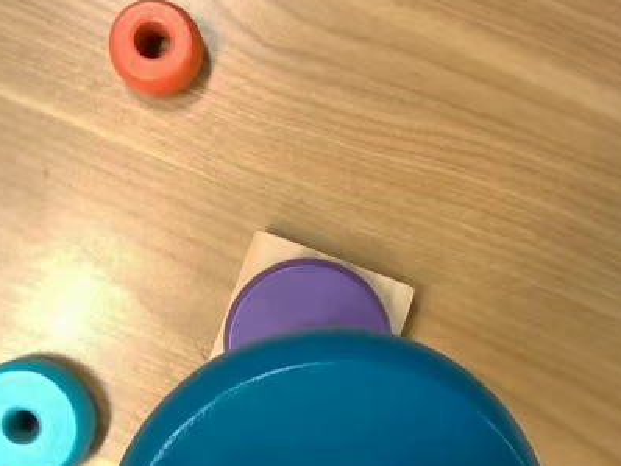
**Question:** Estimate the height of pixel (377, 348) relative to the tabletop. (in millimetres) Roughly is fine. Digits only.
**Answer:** 233

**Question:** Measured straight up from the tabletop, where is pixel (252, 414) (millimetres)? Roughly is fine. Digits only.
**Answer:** 235

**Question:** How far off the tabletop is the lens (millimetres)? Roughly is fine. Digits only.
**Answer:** 314

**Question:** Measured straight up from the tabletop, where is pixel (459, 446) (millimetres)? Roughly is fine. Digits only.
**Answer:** 234

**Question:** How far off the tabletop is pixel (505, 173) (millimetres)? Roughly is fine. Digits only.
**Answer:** 0

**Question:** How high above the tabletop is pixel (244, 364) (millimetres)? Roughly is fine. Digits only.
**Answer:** 233

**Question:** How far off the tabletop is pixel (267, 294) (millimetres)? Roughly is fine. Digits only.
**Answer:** 40

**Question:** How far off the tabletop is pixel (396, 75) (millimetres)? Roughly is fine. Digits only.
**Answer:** 0

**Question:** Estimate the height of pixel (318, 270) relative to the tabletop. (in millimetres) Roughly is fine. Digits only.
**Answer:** 40

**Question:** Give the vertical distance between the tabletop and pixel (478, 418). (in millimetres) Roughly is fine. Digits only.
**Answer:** 234

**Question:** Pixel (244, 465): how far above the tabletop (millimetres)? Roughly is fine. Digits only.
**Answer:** 235

